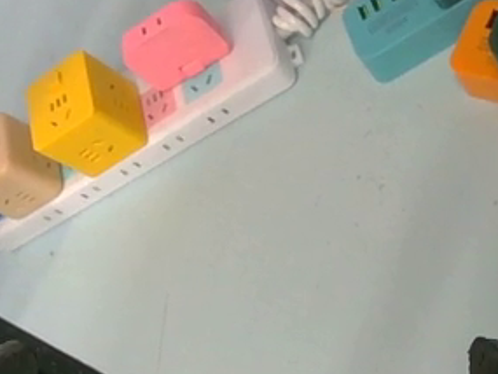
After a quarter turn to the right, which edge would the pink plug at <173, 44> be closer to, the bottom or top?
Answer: top
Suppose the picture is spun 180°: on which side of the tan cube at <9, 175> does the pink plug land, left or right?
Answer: left
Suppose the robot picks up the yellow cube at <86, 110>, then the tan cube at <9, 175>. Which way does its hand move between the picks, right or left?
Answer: left
